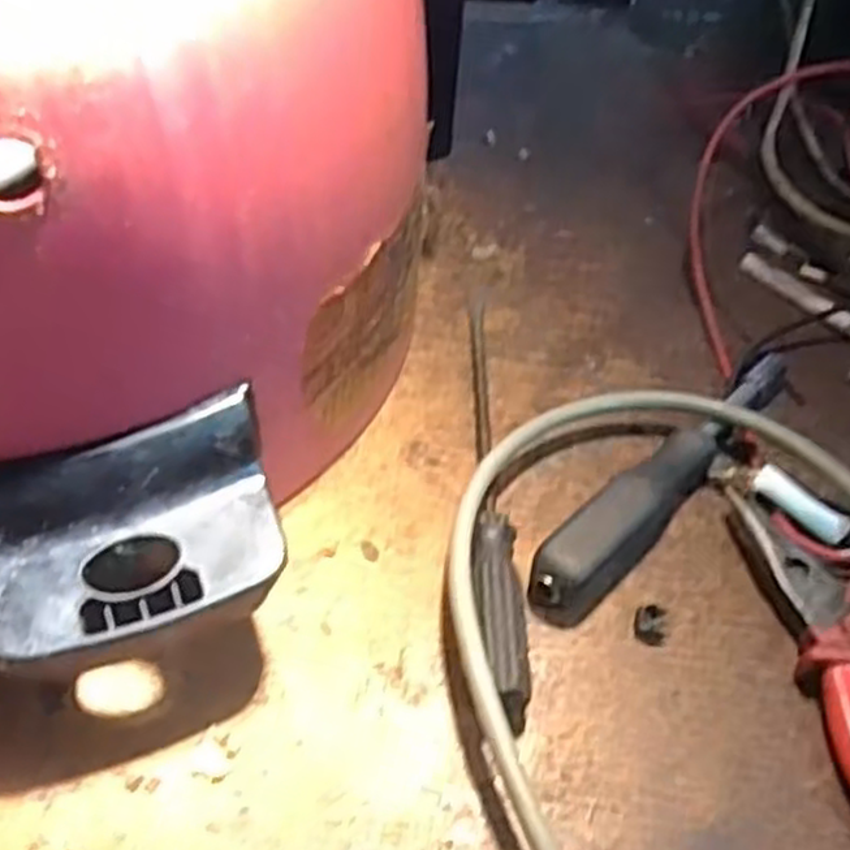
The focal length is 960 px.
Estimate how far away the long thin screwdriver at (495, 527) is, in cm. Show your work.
Edges: (470, 307), (527, 712)
Physical size across the line of sight ≈ 16.6 cm
Size in the image = √((527 - 470)² + (712 - 307)²) = 409 px
Depth = focal length × physical size / size in the image = 960 × 16.6 / 409 = 39.0 cm
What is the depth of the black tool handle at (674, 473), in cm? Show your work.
Edges: (783, 357), (531, 611)
Physical size across the line of sight ≈ 14.5 cm
Size in the image = √((783 - 531)² + (611 - 357)²) = 358 px
Depth = focal length × physical size / size in the image = 960 × 14.5 / 358 = 38.9 cm
